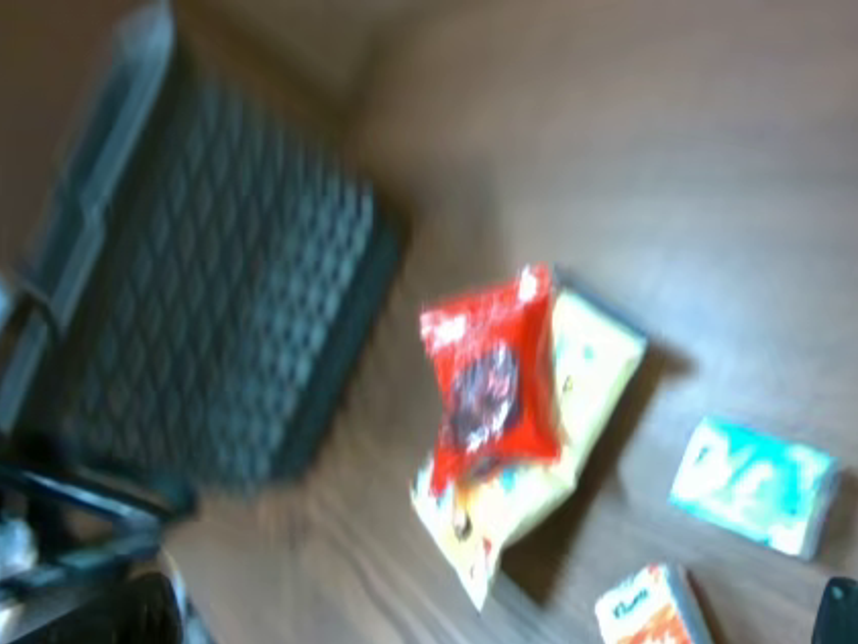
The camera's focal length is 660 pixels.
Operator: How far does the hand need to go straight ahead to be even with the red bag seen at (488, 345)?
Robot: 364 mm
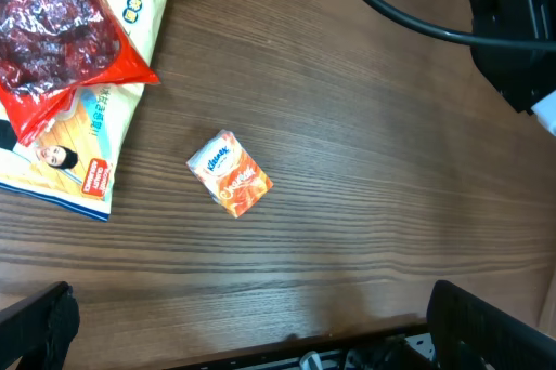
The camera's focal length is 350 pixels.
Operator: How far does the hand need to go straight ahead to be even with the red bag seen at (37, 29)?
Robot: 169 mm
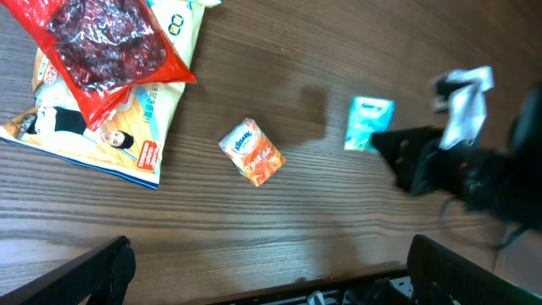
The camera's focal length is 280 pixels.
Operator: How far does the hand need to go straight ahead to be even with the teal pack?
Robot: 318 mm
